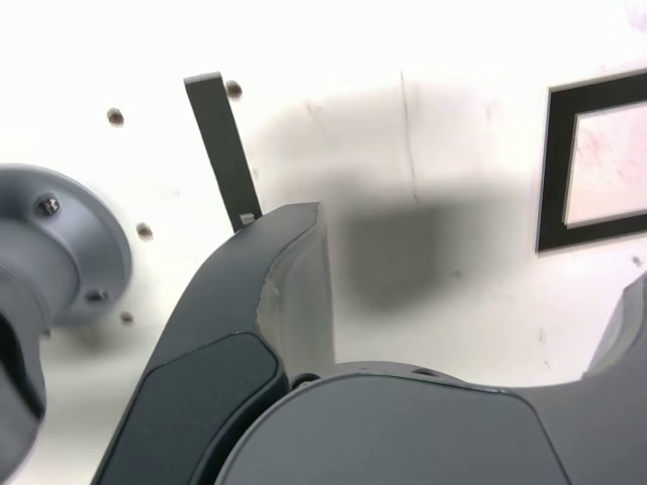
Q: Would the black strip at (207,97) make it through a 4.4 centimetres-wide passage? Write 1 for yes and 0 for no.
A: 1
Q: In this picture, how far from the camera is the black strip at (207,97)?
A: Around 20 centimetres.
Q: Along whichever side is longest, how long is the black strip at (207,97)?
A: Around 8 centimetres.
